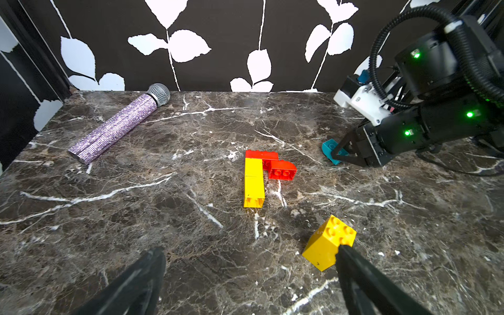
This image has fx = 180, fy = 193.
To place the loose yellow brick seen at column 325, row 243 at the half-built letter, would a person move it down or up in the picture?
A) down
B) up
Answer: B
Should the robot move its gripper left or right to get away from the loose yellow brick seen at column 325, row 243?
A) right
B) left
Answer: B
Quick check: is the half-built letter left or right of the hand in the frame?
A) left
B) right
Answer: B
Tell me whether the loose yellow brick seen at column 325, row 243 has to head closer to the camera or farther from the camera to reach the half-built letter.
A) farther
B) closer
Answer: A
